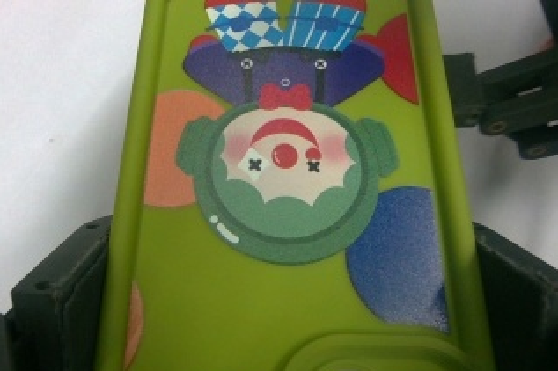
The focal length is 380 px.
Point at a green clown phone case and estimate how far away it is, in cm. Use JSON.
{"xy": [294, 312], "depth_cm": 7.0}
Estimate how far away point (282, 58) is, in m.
0.086
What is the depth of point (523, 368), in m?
0.063
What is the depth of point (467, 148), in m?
0.177
